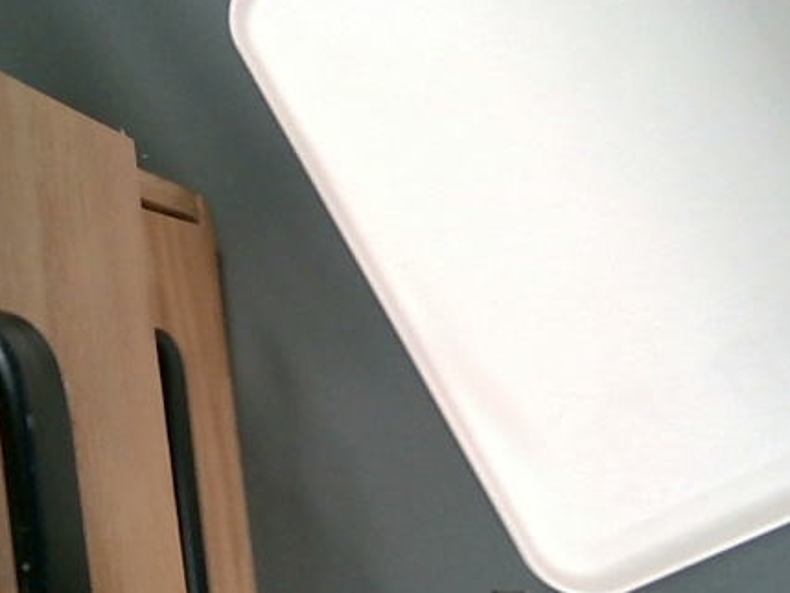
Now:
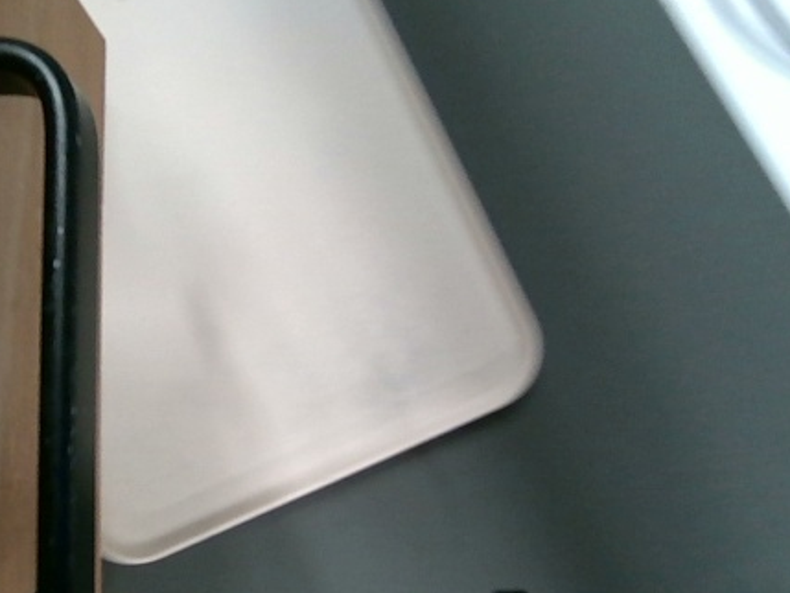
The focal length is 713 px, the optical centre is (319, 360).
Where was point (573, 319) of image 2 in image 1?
out of view
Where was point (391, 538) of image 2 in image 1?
out of view
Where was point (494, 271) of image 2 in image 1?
out of view
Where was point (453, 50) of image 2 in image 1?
out of view
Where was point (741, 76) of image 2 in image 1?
out of view
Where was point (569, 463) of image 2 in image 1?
out of view
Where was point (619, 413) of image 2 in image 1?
out of view
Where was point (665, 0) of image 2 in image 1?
out of view
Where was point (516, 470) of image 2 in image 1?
out of view
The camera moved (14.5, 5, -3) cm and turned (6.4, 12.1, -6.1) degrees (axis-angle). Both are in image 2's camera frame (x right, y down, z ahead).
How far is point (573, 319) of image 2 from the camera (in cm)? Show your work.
Match in image 1: out of view, so can't triangulate
Depth by eye: about 38.4 cm
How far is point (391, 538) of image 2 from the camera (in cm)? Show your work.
Match in image 1: out of view, so can't triangulate
Depth by eye: about 38.4 cm
